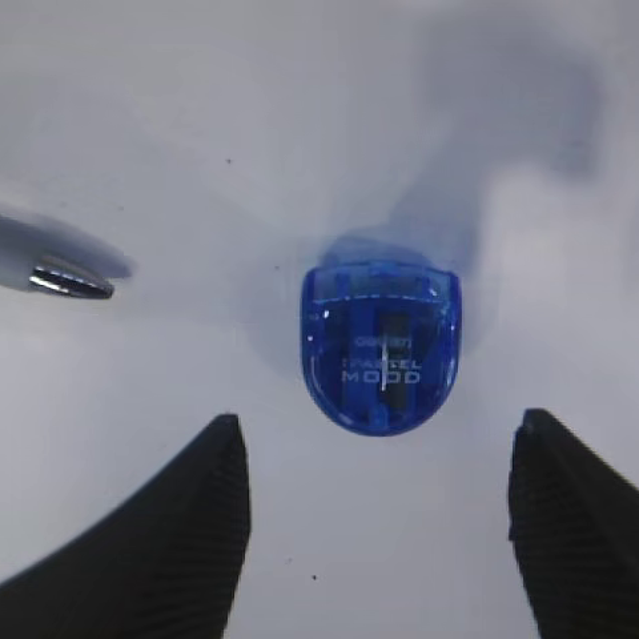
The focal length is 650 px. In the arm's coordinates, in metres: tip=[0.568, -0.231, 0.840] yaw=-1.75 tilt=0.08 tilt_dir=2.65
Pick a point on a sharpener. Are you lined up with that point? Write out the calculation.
Sharpener: at (384, 349)
Going straight down, the gripper lands at: (376, 353)
Error right in the picture ≈ 0.001 m
Error up in the picture ≈ 0.000 m
Picture right, in the arm's axes = (cos(yaw), sin(yaw)) = (cos(-1.75), sin(-1.75)) = (-0.178, -0.984)
Picture up, in the arm's axes = (-sin(yaw), cos(yaw)) = (0.984, -0.178)
Move = error right * picture right + error up * picture up = 0.001 * (-0.178, -0.984) + 0.000 * (0.984, -0.178) = (0.000, -0.001) m
Target = tip + move = (0.568, -0.231) + (0.000, -0.001) = (0.568, -0.232) m
Length of the move = sqrt(0.000^2 + (-0.001)^2) = 0.001 m
Lined up (within 0.02 m)? 0.001 < 0.02, so yes
